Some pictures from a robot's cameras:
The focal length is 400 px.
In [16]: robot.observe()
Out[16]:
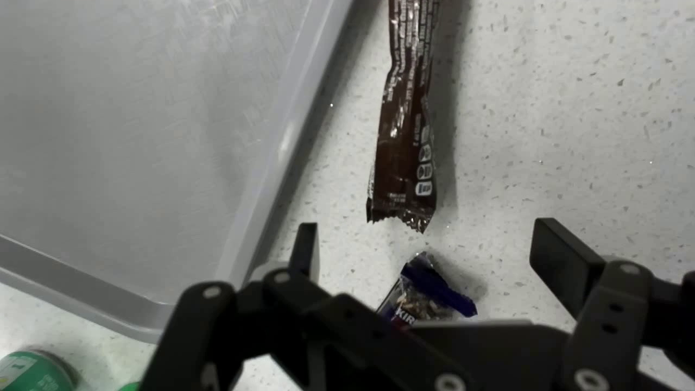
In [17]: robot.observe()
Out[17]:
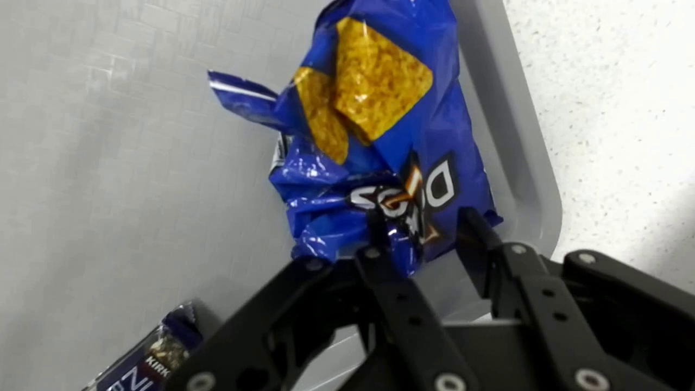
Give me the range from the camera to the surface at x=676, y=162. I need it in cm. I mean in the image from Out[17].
25.0
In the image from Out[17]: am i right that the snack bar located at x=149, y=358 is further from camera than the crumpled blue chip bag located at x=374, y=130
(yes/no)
yes
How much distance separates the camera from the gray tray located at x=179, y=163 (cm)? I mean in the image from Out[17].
20.0
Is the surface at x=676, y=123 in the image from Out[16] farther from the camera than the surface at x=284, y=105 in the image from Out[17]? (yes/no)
yes
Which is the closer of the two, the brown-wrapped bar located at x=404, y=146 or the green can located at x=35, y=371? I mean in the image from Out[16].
brown-wrapped bar
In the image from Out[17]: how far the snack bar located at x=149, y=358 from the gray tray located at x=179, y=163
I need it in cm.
11.3
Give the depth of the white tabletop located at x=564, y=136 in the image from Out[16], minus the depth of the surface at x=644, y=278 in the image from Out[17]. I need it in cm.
8.4
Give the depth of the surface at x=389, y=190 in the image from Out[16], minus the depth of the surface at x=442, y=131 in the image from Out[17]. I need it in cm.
2.8
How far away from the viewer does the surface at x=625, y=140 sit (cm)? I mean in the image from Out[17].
23.9
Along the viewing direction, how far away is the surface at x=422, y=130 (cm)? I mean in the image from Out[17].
15.1
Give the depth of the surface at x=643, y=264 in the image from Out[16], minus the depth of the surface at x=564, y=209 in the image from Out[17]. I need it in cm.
-4.1
